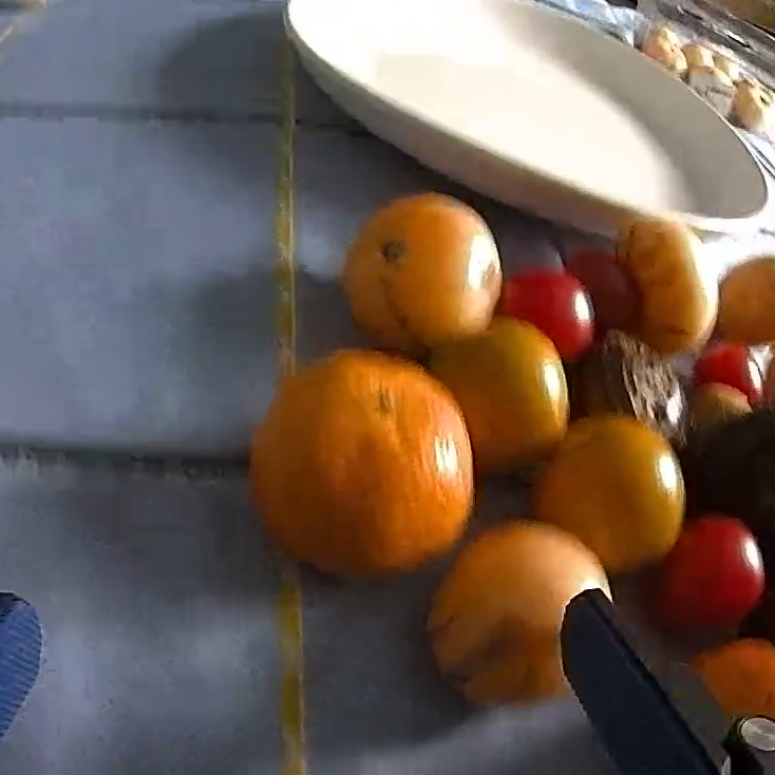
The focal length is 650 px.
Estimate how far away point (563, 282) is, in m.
0.18
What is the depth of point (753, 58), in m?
0.39
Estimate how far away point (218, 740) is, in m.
0.12
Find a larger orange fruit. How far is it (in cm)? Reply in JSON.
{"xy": [361, 445], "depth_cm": 12.4}
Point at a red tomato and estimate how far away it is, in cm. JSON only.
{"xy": [713, 569], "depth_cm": 13.4}
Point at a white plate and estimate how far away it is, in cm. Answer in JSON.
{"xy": [502, 92], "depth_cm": 31.0}
